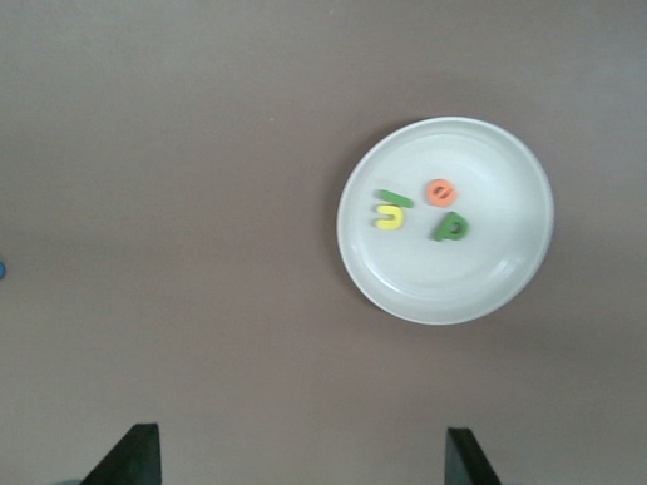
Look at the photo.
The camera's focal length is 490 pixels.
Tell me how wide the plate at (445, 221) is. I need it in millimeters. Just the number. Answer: 199
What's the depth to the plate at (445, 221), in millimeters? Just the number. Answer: 467
